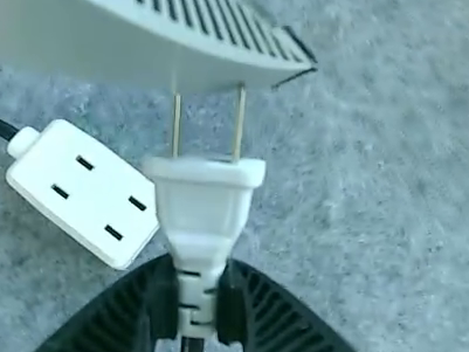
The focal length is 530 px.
true distance the counter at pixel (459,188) to the white two-prong plug at pixel (202,204) - 5 inches.
object length the white outlet socket - 2 inches.
the white outlet socket real width - 1 inch.
camera range to the counter - 8 inches.
